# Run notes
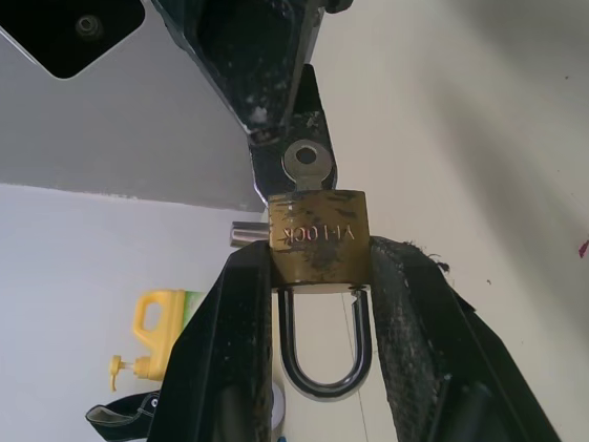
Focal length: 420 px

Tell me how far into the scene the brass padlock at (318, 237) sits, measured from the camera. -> 0.096 m
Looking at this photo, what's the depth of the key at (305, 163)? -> 0.114 m
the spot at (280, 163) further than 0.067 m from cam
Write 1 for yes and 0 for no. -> 1
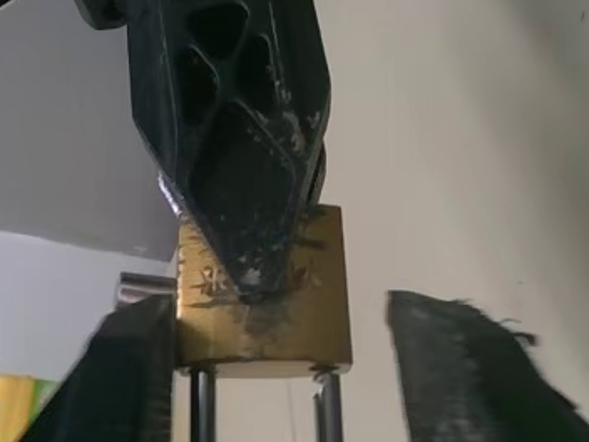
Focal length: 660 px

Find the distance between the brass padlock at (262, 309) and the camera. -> 0.101 m
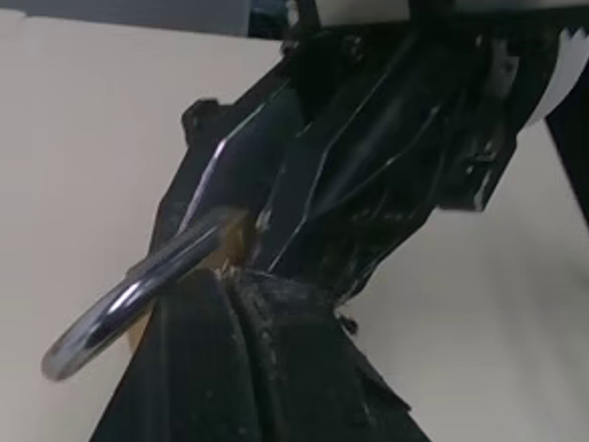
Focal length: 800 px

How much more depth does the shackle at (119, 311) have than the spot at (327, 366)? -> 0.026 m
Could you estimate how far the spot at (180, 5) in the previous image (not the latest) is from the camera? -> 0.094 m
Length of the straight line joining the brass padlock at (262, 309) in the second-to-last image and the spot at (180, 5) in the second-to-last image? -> 0.046 m
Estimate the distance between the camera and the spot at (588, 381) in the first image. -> 0.149 m
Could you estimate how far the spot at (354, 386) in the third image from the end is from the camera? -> 0.099 m
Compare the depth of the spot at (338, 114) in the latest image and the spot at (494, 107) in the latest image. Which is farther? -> the spot at (494, 107) in the latest image
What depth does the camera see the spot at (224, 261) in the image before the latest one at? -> 0.097 m
